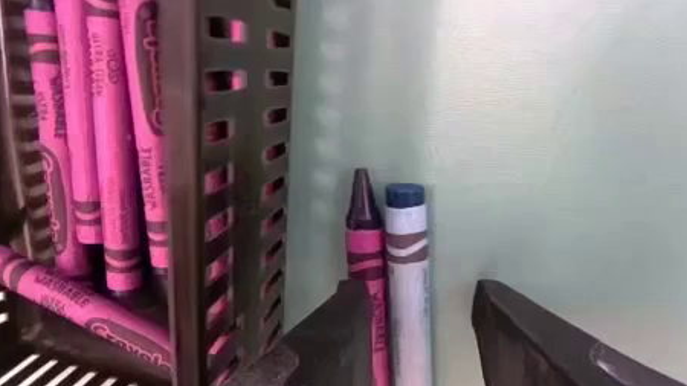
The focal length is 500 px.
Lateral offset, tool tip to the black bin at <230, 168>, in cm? left 3.5
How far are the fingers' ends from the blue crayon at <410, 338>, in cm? 0.8
